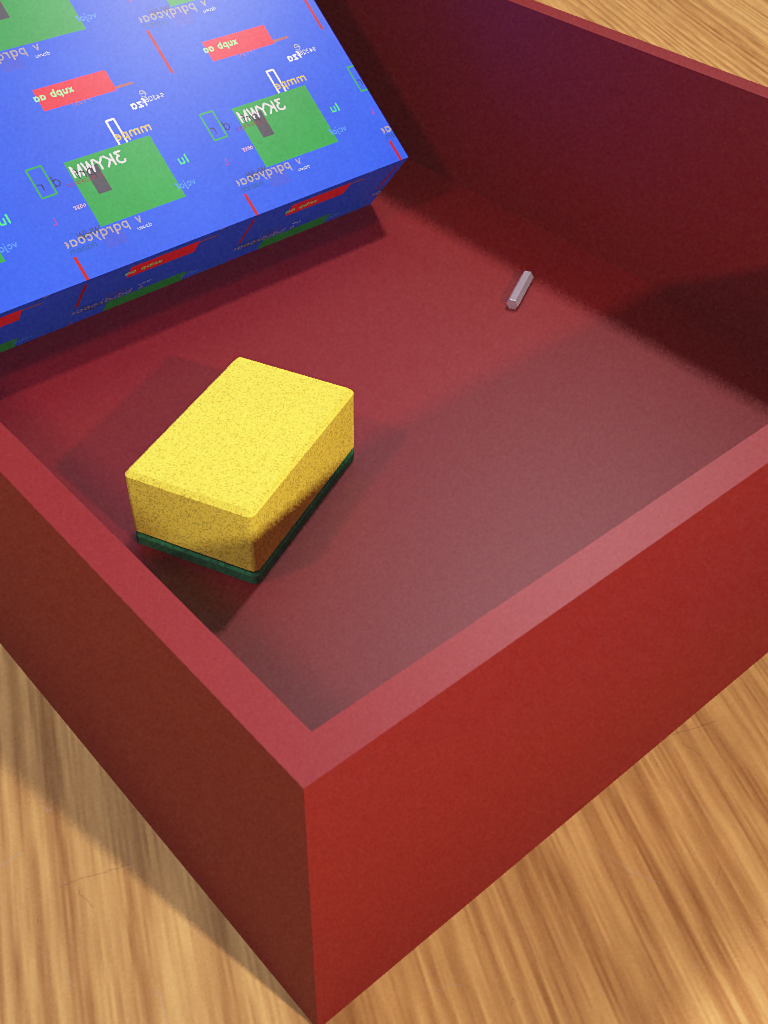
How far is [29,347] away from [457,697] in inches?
14.90

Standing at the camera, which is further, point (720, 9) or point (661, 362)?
point (720, 9)

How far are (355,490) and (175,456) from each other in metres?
0.084

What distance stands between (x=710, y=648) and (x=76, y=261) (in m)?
0.342

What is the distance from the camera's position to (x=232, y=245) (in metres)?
0.620

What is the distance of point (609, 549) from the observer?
308mm

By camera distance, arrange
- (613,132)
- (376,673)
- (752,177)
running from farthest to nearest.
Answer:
1. (613,132)
2. (752,177)
3. (376,673)

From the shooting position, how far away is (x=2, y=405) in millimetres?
542

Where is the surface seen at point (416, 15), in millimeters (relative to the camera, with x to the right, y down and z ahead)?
(19, -290, 676)

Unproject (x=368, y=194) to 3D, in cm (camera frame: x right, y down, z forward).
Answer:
(-0.9, -18.4, 67.2)

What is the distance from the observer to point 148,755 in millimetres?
341

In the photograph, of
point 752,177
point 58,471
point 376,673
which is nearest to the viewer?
point 376,673

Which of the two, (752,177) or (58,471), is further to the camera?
(752,177)

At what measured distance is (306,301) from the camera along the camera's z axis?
2.008 ft

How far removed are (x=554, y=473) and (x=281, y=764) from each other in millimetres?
283

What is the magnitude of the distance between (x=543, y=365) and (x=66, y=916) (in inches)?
13.43

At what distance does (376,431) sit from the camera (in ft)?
1.743

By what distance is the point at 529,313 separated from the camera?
60.6 cm

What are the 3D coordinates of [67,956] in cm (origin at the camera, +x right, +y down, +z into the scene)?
(-9.5, 13.3, 34.7)

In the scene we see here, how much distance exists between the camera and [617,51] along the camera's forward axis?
0.579 m

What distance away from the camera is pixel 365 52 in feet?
2.379

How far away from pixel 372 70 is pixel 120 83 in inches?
7.91

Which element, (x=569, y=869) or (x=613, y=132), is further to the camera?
(x=613, y=132)
